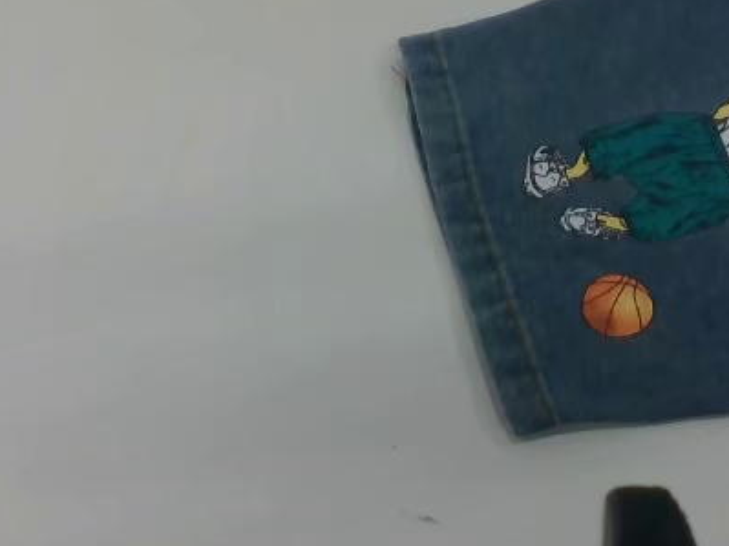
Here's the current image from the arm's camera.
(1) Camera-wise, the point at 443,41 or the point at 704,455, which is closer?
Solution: the point at 704,455
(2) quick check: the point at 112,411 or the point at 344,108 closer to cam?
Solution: the point at 112,411
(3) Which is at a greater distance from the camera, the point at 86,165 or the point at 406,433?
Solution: the point at 86,165
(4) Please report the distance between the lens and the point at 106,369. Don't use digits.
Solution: forty-three centimetres
